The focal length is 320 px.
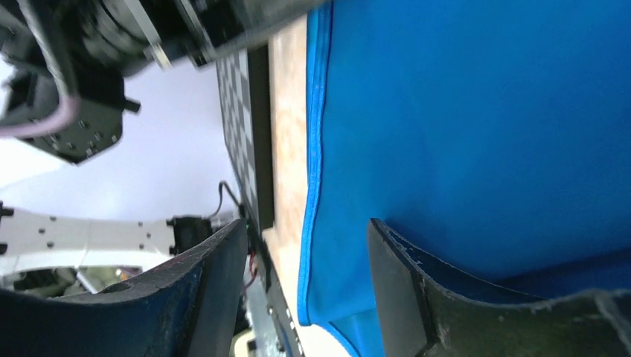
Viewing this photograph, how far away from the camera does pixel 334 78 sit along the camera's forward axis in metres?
0.163

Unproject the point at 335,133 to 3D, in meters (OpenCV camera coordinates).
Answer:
(0.010, -0.025, 0.172)

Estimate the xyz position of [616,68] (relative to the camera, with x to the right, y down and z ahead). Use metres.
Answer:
(0.058, -0.022, 0.061)

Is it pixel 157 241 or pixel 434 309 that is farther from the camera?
pixel 157 241

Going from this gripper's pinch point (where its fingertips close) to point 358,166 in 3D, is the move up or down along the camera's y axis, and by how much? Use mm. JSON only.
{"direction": "up", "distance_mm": 27}

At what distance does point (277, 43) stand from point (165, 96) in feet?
1.587

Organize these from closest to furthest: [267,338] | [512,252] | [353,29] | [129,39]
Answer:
[512,252] < [353,29] < [129,39] < [267,338]

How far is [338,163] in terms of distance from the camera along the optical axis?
175 mm

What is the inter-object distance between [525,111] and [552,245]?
0.034m

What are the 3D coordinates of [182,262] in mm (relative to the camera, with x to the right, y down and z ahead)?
(-39, 24, 94)

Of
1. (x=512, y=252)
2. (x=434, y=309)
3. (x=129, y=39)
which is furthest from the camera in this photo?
(x=129, y=39)

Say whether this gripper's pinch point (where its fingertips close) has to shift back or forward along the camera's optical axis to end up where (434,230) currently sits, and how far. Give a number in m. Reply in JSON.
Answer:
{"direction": "back", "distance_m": 0.031}

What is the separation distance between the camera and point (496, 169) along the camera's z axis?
90 mm

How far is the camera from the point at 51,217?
39.3cm

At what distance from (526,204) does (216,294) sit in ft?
0.299

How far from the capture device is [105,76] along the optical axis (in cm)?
23.1

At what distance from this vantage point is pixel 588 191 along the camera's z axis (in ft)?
0.228

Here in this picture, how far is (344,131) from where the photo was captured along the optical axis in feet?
0.539

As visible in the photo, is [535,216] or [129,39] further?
[129,39]

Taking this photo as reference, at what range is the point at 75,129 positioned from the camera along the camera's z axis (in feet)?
0.776

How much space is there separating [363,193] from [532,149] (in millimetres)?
87

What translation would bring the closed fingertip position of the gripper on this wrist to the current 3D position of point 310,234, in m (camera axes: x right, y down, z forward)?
(0.001, 0.015, 0.062)

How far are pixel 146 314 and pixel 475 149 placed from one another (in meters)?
0.093

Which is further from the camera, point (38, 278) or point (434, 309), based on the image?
point (38, 278)

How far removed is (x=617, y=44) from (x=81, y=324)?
103 millimetres

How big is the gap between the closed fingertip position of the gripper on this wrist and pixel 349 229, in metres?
0.037

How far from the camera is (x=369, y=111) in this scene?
142 mm
